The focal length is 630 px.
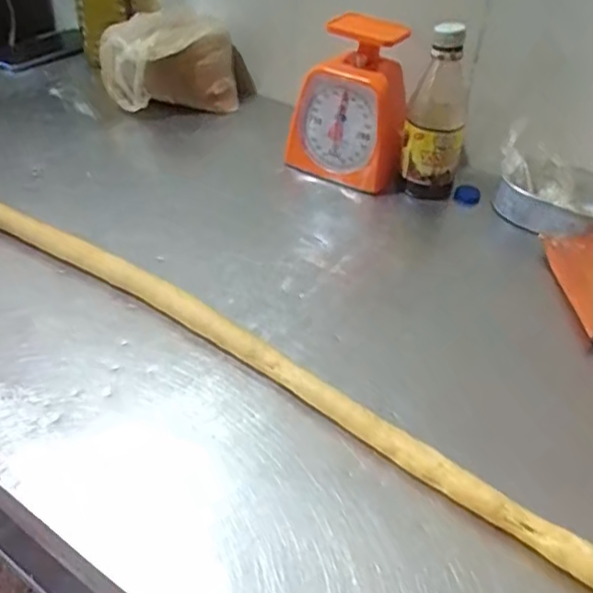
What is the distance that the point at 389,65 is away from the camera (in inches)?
27.67

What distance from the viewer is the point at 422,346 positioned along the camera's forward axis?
54.5 cm

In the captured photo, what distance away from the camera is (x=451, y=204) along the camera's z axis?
27.84 inches

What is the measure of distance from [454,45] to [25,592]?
1.091m

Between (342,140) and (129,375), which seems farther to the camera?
(342,140)

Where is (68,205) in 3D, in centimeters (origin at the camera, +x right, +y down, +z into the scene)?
(-27.5, -11.0, 76.7)

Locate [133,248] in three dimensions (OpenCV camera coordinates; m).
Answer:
(-0.225, -0.067, 0.878)

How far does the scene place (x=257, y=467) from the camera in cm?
43.2

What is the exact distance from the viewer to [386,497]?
414mm

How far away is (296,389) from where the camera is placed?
46.2 cm

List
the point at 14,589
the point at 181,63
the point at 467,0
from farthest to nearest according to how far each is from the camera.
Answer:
the point at 14,589, the point at 181,63, the point at 467,0

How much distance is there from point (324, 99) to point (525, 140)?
220mm

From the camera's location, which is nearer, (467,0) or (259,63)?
(467,0)

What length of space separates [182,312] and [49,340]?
108 mm

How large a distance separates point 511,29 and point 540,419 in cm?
41.4

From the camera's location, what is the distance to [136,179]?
79.2cm

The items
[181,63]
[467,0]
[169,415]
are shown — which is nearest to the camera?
[169,415]

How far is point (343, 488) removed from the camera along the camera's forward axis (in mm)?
420

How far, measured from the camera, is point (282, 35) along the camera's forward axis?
0.858 m

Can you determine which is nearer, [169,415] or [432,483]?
[432,483]

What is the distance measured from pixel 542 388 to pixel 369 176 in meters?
0.291

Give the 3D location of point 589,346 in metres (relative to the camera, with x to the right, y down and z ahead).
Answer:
(0.249, 0.043, 0.540)

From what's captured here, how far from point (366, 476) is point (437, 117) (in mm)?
387
